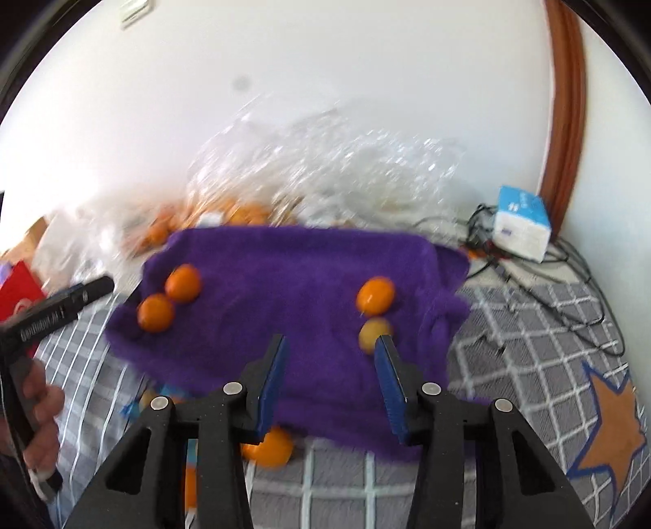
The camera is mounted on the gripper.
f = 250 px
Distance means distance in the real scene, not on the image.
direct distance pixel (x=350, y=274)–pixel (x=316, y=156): 7.6 in
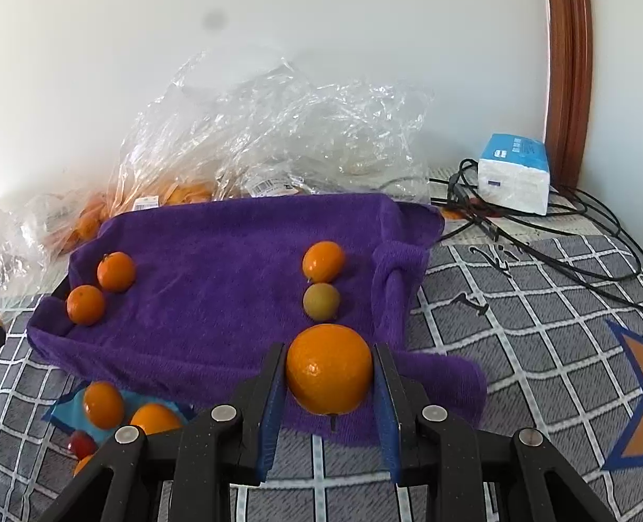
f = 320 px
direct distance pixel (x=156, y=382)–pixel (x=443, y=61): 19.6 in
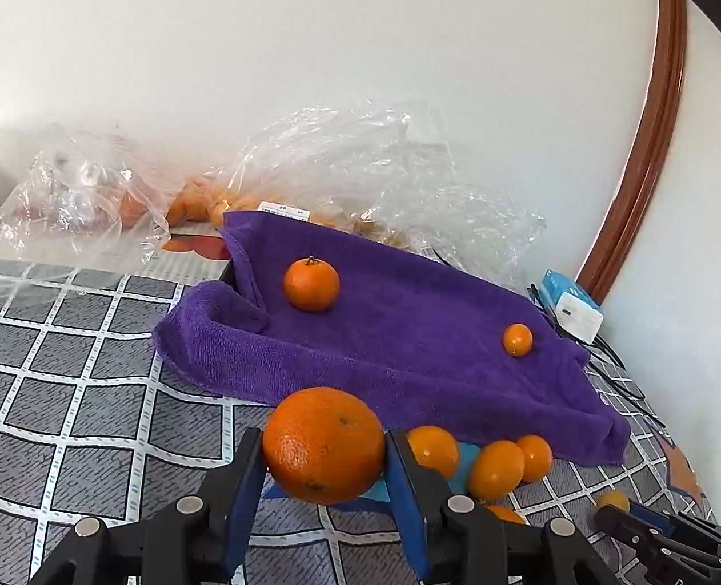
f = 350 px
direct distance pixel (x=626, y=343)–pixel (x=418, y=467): 27.8 in
